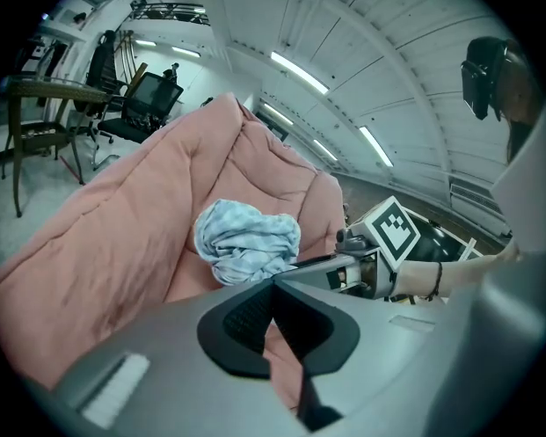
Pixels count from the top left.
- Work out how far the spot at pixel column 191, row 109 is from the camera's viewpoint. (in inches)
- About 114.8 in from the camera.
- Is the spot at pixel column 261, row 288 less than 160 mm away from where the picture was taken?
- Yep
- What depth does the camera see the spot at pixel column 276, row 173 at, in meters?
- The camera is 0.482 m from the spot at pixel column 276, row 173.
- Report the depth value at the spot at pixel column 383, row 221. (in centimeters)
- About 12.6 cm from the camera.
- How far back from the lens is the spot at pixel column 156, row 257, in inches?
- Close to 5.3 in.
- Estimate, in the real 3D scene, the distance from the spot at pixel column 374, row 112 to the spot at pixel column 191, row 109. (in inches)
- That's roughly 186.5 in.
